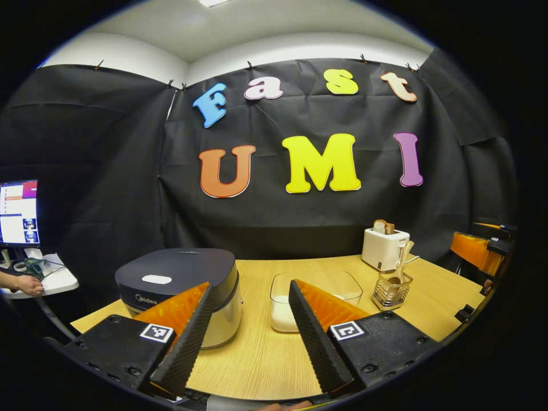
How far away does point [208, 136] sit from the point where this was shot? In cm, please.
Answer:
87.4 cm
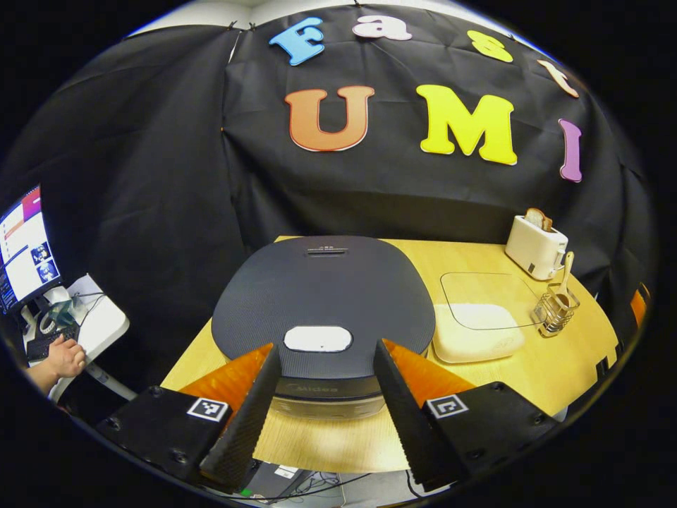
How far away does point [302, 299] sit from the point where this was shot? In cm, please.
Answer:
18.7 cm
